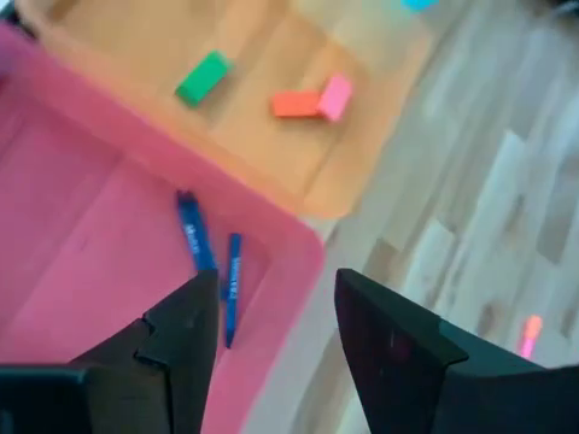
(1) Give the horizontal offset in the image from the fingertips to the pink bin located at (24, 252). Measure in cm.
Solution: left: 16.4cm
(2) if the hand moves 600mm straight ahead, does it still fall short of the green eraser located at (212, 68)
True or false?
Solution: false
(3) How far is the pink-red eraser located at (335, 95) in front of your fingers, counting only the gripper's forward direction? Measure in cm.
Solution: 26.2cm
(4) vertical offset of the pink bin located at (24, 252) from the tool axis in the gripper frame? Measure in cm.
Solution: down: 5.6cm
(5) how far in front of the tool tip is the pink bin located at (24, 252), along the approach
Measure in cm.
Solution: 14.6cm
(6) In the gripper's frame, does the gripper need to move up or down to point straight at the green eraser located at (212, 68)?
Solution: up
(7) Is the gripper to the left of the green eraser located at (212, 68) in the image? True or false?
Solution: false
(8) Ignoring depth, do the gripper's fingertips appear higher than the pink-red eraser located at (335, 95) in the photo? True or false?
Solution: false
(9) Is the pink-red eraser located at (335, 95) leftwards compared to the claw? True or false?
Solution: false
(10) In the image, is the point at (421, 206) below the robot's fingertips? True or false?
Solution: false
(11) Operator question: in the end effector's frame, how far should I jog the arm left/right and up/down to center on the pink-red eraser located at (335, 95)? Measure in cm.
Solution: right: 6.5cm / up: 4.2cm
